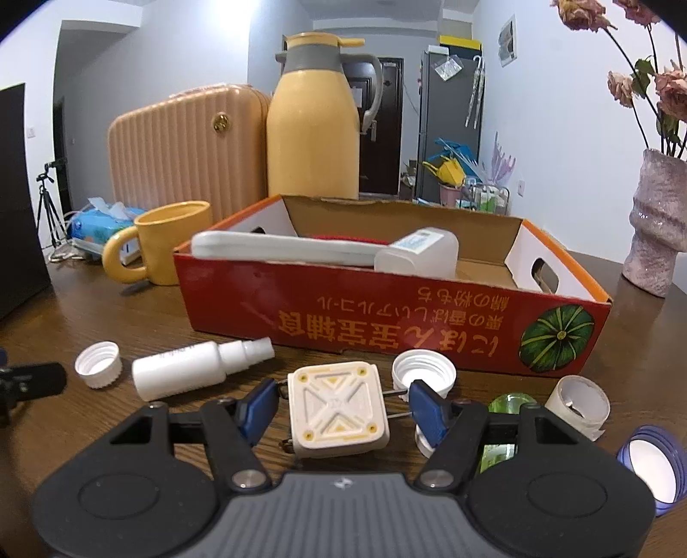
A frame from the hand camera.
### Which one is deeper in the image, the cream square container at x=337, y=410 or the red cardboard box at x=387, y=318?
The red cardboard box.

### Does the cut white cup at x=578, y=404 or the white cap at x=98, y=364 sit farther from the camera?
The white cap.

### Give the depth of the white spray bottle at x=193, y=374 relative to the camera.
7.2 inches.

### Determine the physical width of the cream square container at x=337, y=410.
1.5 inches.

